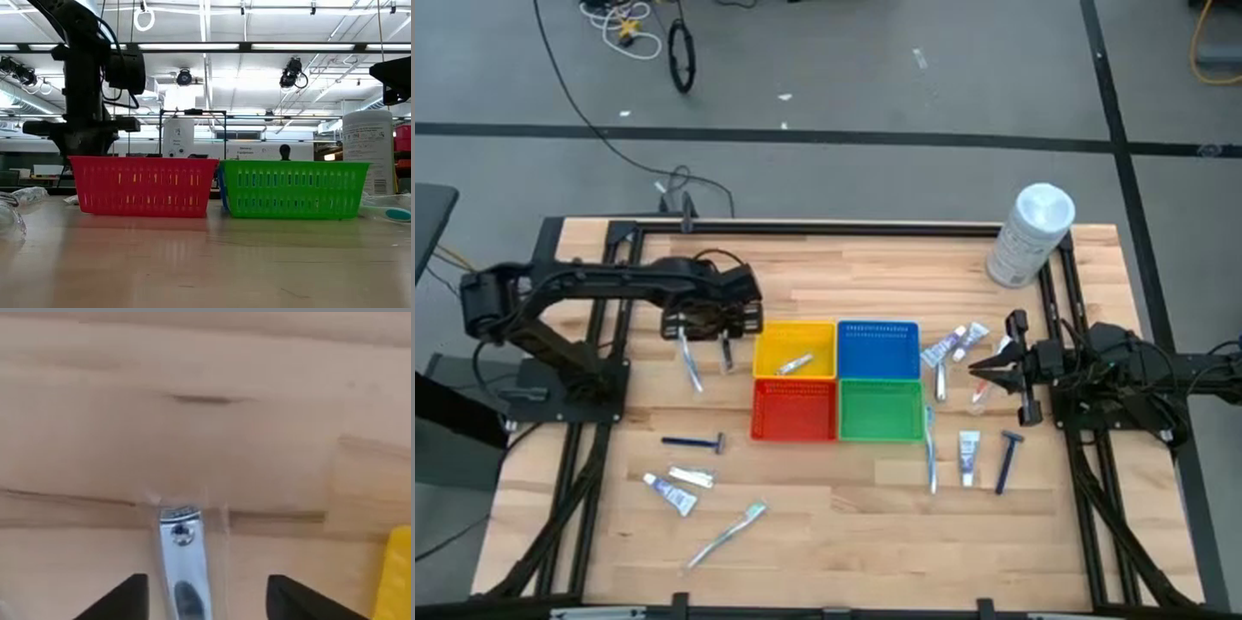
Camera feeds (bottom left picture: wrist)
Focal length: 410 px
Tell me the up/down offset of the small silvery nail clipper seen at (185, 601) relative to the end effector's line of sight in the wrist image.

down: 2.0 cm

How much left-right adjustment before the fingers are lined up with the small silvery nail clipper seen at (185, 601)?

left: 0.6 cm

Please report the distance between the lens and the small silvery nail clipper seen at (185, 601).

14.7 cm

